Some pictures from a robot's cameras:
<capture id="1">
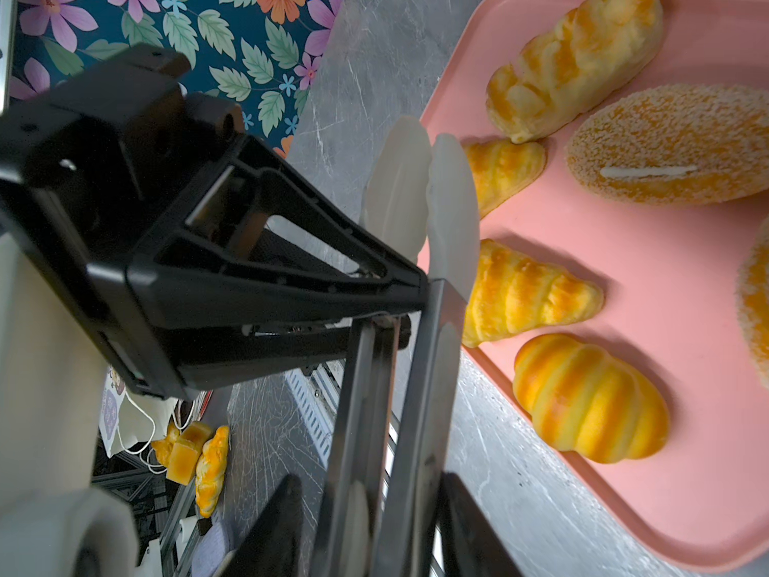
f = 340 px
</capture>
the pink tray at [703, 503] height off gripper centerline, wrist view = down by 10 centimetres
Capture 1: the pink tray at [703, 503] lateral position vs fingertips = right by 19 centimetres
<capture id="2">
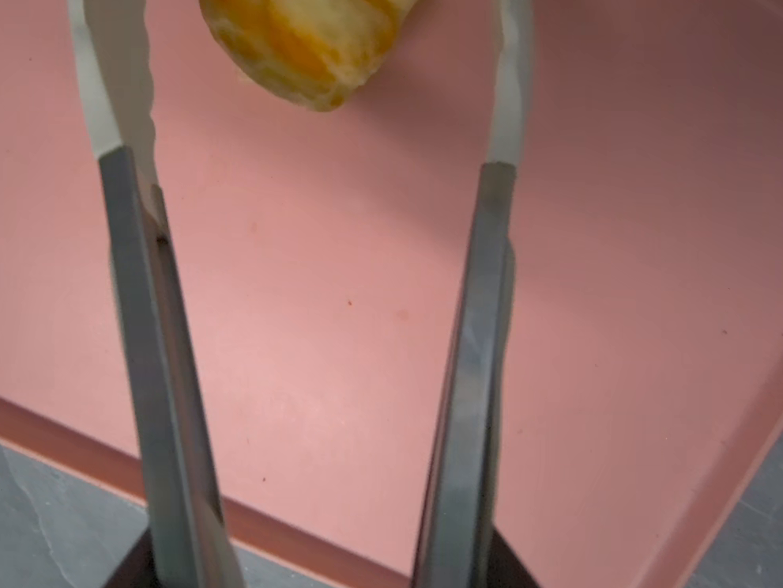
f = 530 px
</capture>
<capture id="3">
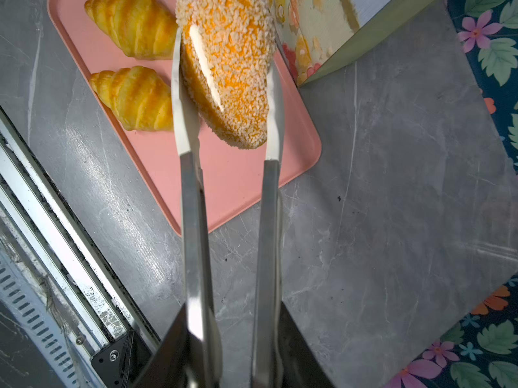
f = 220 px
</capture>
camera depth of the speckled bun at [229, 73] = 11 centimetres
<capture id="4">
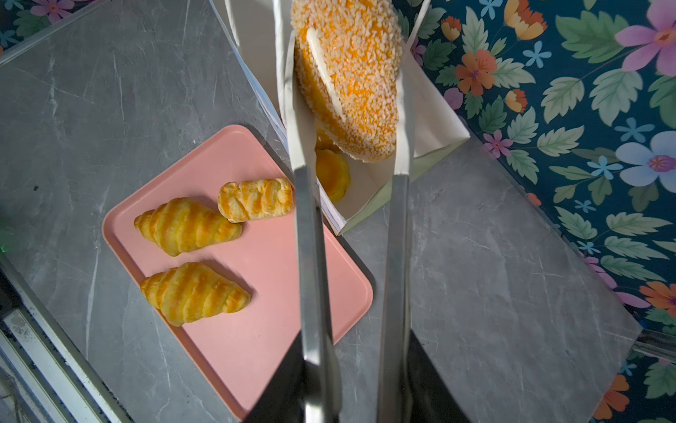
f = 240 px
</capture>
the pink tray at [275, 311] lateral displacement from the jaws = left by 13 centimetres
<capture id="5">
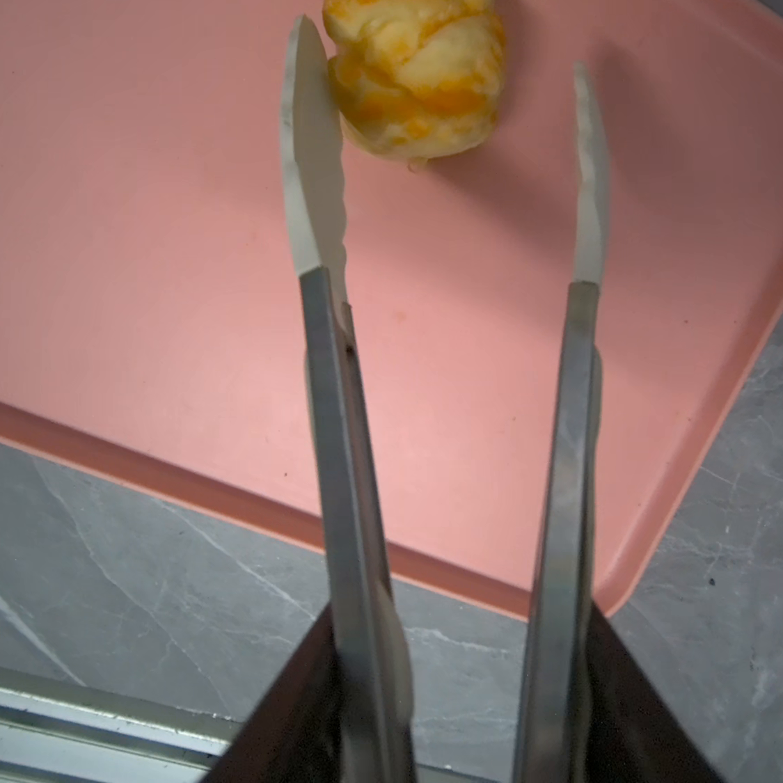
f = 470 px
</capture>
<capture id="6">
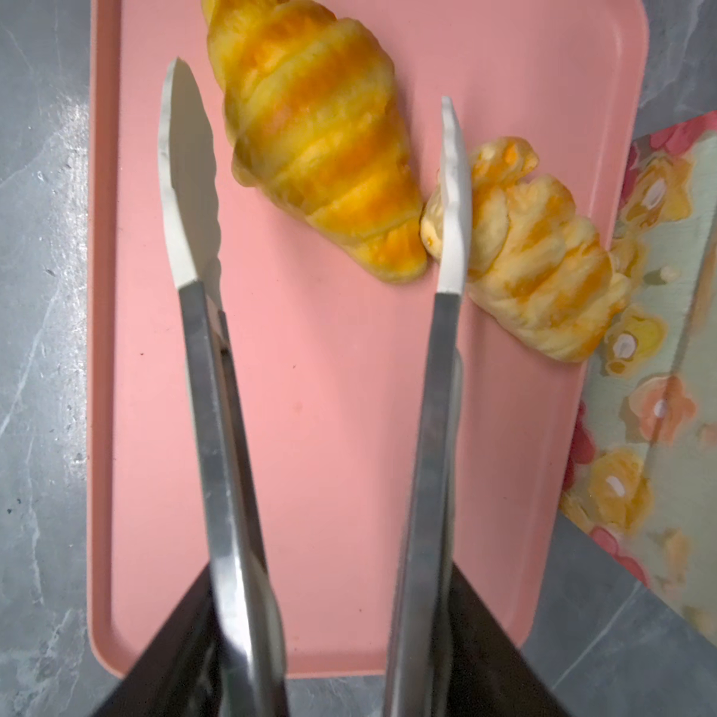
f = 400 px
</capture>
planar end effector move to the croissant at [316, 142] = left by 0 centimetres, then up by 8 centimetres
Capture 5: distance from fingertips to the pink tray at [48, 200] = 21 centimetres
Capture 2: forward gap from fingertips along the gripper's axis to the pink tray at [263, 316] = 11 centimetres
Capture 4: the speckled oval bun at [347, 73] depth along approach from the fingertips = 5 centimetres
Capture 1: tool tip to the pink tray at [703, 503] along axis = 6 centimetres
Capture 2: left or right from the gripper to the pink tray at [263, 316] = left
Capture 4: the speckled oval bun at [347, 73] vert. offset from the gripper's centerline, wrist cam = up by 9 centimetres
